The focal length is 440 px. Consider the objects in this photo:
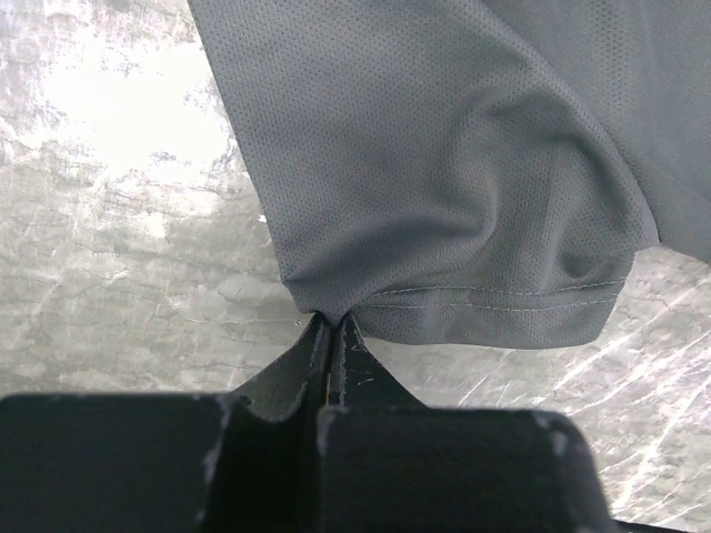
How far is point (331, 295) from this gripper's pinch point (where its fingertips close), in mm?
9

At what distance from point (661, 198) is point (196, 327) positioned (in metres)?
0.174

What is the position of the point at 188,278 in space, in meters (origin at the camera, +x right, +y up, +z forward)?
(-0.058, -0.003, 0.152)

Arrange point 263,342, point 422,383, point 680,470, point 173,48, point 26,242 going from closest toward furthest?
point 173,48 → point 26,242 → point 263,342 → point 422,383 → point 680,470

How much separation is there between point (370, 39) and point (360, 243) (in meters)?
0.062

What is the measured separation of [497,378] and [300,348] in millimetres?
120

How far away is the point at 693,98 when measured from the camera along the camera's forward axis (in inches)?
5.57

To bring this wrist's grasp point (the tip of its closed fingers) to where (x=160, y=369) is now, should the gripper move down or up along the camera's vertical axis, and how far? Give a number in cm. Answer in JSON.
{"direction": "down", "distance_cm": 2.1}

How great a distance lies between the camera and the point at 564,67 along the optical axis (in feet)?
0.427

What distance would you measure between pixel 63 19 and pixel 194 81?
0.034 metres

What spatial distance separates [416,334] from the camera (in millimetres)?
164

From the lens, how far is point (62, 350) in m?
0.159

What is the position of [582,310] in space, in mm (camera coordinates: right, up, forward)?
(88, -16, 166)

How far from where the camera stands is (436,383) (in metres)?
0.190

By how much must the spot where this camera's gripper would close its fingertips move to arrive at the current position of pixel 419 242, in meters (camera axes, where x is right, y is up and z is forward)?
(0.028, 0.027, 0.000)

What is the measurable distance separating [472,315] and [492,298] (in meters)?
0.010

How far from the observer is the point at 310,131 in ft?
0.433

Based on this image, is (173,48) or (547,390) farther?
(547,390)

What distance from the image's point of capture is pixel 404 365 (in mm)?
183

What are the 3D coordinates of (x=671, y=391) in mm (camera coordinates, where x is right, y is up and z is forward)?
(158, -61, 214)

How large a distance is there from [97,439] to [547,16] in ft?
0.479

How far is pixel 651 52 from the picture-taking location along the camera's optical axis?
133 mm

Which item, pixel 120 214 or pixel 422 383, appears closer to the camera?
pixel 120 214

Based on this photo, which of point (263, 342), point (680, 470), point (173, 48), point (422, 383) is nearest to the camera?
point (173, 48)

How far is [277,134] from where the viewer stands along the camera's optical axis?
0.430 feet

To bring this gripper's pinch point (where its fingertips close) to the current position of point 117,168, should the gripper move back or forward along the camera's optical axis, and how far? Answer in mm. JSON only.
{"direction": "back", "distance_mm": 18}

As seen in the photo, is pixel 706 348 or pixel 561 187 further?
pixel 706 348
